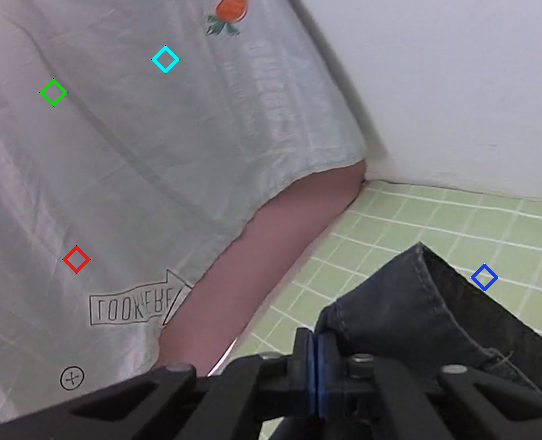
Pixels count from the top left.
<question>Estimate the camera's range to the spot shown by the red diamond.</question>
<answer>around 38.9 cm</answer>
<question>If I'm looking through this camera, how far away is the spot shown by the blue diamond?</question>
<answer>around 28.3 cm</answer>
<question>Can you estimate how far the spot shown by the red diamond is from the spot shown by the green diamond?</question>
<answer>around 15.9 cm</answer>
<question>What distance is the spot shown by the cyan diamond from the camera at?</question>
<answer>around 39.5 cm</answer>
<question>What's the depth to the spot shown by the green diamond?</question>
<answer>around 33.8 cm</answer>
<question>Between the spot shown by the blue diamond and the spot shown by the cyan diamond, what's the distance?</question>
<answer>around 34.8 cm</answer>
